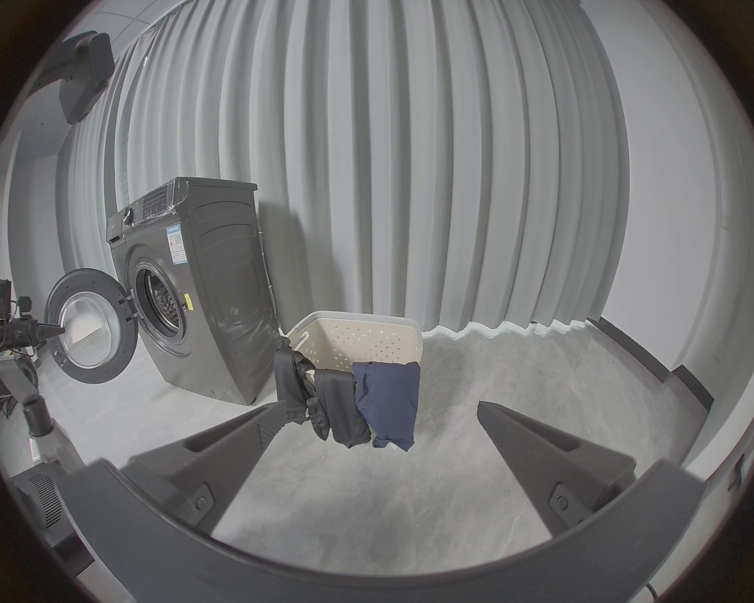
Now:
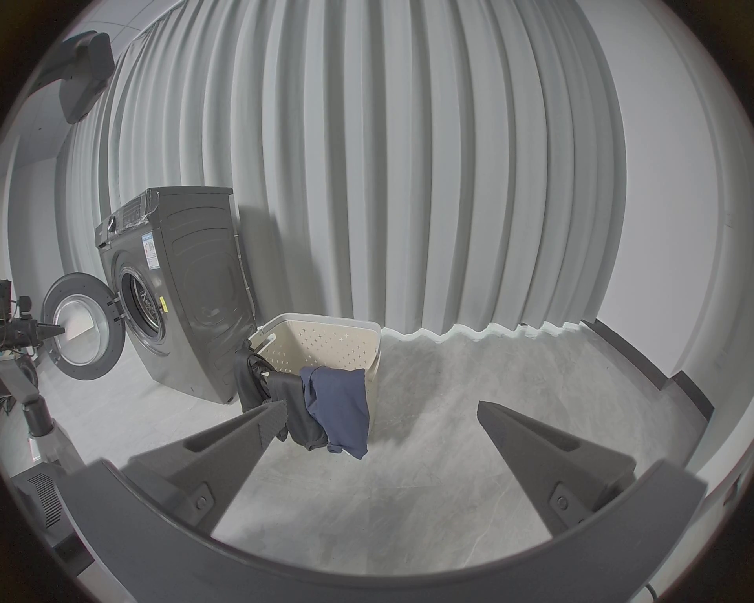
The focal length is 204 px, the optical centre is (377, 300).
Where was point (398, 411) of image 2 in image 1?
[427, 405]
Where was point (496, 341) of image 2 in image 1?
[510, 338]
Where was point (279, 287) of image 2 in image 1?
[298, 285]
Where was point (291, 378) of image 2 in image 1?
[340, 375]
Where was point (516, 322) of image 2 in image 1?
[528, 320]
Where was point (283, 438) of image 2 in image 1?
[325, 437]
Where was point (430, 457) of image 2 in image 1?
[463, 447]
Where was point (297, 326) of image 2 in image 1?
[329, 324]
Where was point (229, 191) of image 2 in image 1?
[253, 187]
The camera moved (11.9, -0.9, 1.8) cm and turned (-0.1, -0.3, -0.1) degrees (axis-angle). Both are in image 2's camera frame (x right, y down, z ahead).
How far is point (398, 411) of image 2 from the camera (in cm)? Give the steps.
In image 1: (427, 405)
Lens distortion: too large to triangulate
Depth by eye ≈ 71.1 cm
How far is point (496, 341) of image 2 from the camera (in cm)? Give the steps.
In image 1: (510, 338)
Lens distortion: too large to triangulate
Depth by eye ≈ 108.2 cm
